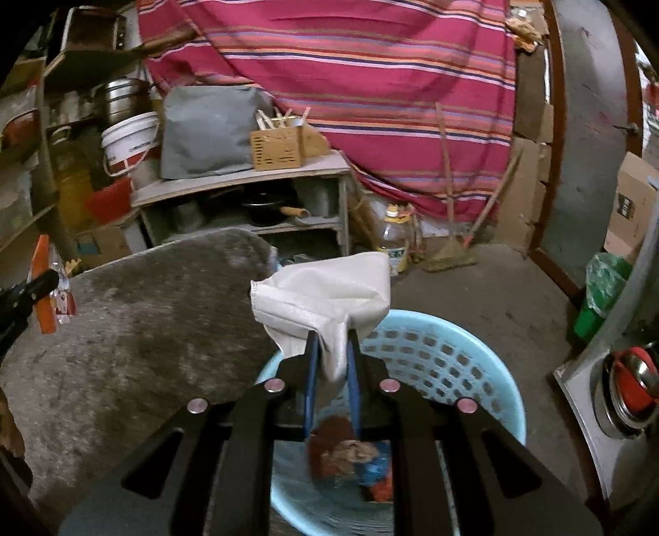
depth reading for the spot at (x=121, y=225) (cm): 61.8
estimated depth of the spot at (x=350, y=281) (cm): 14.1
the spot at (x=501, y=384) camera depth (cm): 19.5
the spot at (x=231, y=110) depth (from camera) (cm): 65.2
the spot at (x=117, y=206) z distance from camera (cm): 67.3
